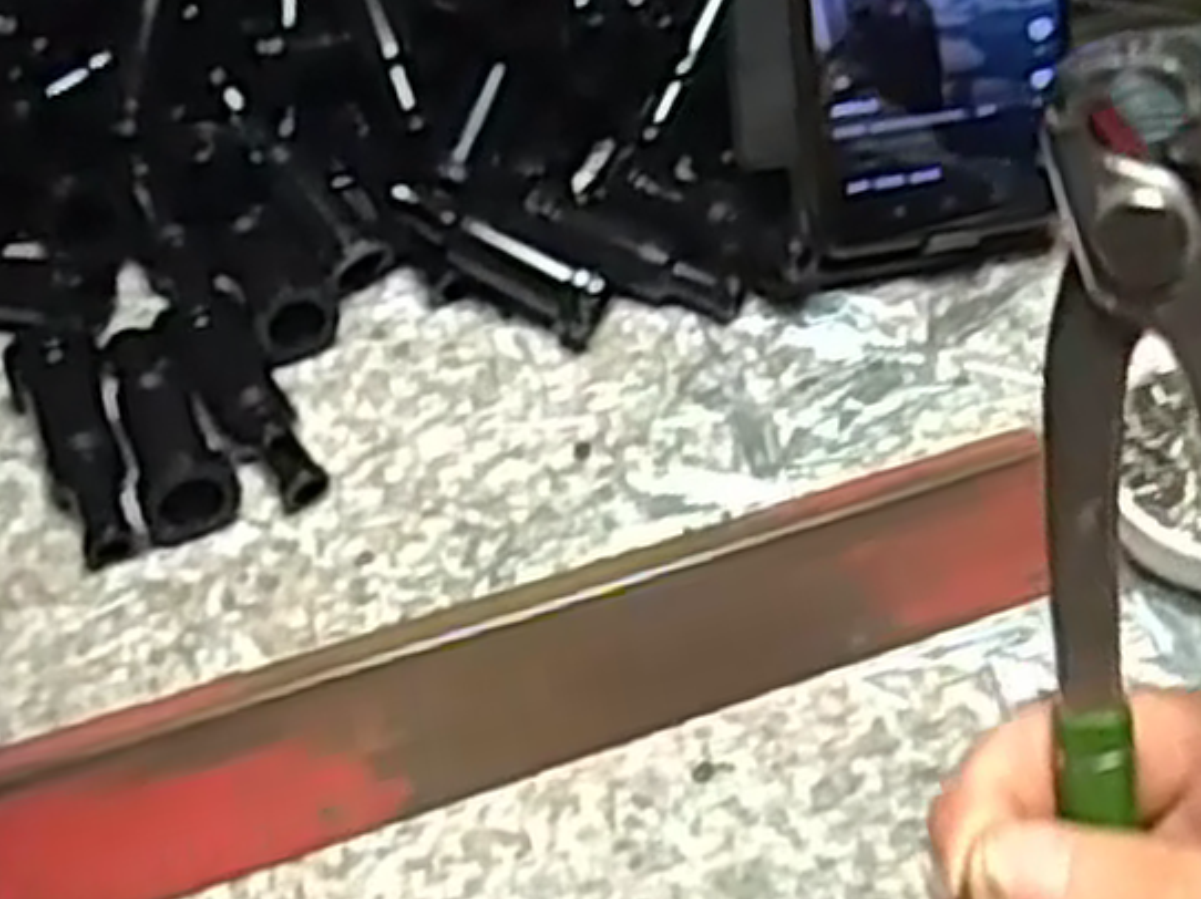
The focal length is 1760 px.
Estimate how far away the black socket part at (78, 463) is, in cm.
44.4
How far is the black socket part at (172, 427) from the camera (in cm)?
44.5
